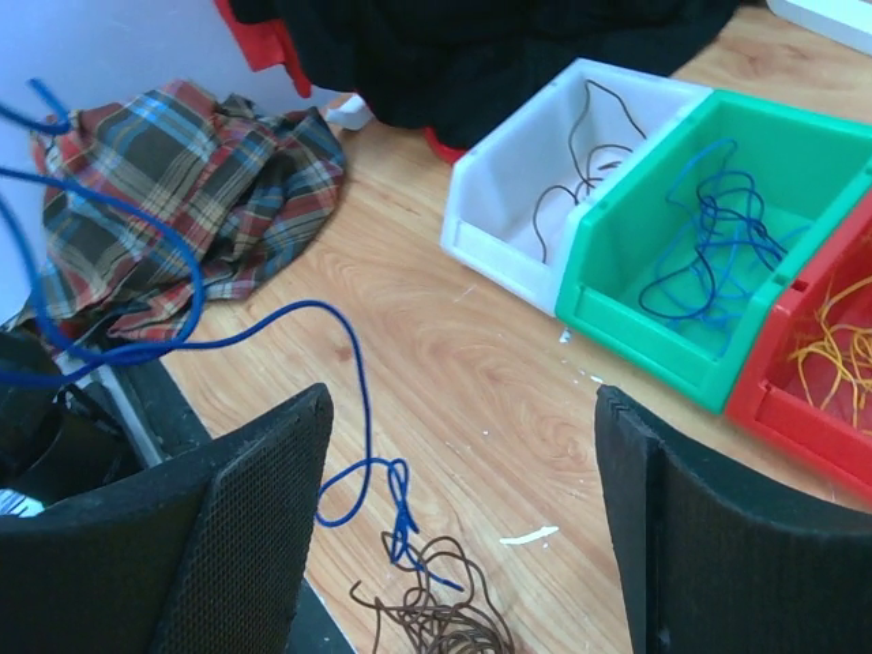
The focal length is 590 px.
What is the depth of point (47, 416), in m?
0.39
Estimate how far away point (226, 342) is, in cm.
50.6
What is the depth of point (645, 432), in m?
0.11
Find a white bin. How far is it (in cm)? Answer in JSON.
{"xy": [519, 162], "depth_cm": 45.2}
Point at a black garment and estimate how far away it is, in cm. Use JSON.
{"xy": [447, 61], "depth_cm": 58.9}
